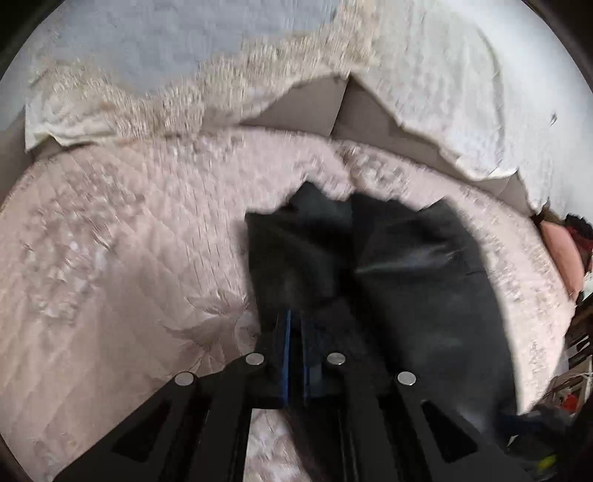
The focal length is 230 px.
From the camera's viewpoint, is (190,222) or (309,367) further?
(190,222)

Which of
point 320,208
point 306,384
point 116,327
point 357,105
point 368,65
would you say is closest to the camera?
point 306,384

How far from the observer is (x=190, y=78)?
0.814 ft

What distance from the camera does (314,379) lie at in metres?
0.067

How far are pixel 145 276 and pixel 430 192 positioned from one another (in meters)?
0.461

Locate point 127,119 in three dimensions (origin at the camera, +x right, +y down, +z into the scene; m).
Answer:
(-0.271, -0.218, 0.250)

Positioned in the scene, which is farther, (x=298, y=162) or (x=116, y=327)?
(x=298, y=162)

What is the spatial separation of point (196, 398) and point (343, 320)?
106 millimetres

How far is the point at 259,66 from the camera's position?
0.869 feet

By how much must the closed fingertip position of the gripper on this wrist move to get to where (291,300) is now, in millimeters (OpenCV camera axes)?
(0, -4, 11)

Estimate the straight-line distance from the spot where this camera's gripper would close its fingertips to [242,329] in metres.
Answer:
0.049

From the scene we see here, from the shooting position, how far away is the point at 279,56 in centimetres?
26.2

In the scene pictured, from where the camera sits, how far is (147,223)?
0.192 m

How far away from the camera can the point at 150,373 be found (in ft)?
0.384

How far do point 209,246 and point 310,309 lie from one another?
0.356 ft

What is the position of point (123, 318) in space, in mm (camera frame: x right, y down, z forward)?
(-130, 51, 134)

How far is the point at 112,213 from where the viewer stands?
18.7 cm

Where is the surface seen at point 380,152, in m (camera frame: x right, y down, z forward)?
(0.182, -0.207, 0.418)

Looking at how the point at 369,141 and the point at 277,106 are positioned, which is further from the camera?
the point at 369,141

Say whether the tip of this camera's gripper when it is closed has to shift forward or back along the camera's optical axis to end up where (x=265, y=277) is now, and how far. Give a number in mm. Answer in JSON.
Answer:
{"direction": "forward", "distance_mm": 27}

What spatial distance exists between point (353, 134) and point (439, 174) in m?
0.243

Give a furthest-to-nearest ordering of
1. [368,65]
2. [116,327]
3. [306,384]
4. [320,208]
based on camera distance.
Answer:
[368,65]
[320,208]
[116,327]
[306,384]

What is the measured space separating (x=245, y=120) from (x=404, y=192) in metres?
0.295

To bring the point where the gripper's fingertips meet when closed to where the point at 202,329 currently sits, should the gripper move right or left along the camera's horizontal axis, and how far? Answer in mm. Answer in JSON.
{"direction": "left", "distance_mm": 64}

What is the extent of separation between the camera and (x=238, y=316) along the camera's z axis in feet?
0.529

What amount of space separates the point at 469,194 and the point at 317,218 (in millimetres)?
537

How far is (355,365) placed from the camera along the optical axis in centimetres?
7.0
